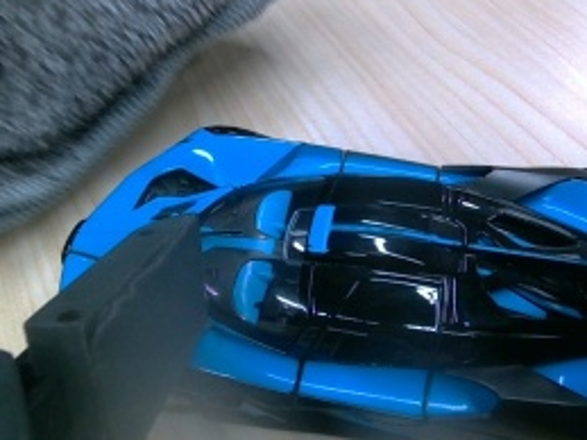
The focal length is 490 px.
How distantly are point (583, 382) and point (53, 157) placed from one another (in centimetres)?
14.0

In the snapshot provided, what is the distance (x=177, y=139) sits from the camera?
0.167 m

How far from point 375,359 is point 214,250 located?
42mm

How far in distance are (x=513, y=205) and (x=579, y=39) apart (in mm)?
126

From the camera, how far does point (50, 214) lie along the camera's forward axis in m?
0.152

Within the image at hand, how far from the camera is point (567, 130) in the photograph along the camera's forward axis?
0.158 metres

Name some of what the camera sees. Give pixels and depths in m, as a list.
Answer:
- blue toy car (395, 314): 0.095 m

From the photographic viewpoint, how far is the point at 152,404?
0.245 feet

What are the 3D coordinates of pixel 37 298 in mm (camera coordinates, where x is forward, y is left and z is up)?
(137, 65, -20)

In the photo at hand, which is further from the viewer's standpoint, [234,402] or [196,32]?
[196,32]

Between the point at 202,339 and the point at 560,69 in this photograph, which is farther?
the point at 560,69

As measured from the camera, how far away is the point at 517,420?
0.282 ft

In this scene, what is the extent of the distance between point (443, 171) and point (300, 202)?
0.120 feet

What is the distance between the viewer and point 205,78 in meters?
0.184

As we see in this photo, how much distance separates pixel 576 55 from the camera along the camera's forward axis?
0.181m

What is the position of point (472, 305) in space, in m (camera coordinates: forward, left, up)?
(0.093, -0.035, -0.017)

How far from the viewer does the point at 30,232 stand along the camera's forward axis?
0.149 m

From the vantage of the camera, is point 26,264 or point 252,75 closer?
point 26,264
